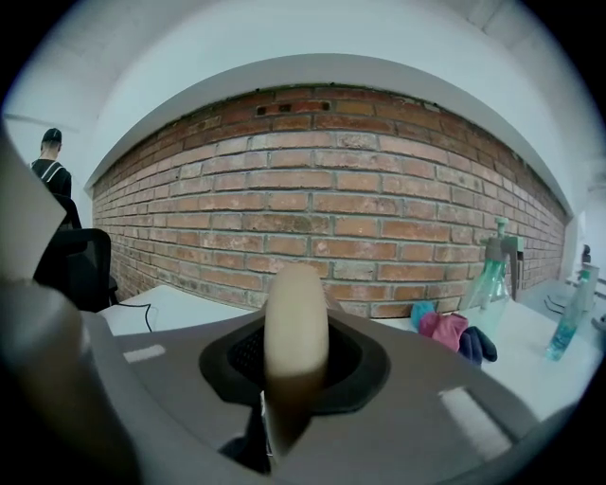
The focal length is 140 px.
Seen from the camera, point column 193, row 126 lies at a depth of 40 cm.
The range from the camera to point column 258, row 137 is 37 cm.
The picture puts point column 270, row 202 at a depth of 39 cm.
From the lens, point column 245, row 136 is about 38 cm away.
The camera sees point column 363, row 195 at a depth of 35 cm.
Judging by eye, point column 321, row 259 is 38 cm from the camera.
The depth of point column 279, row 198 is 38 cm.
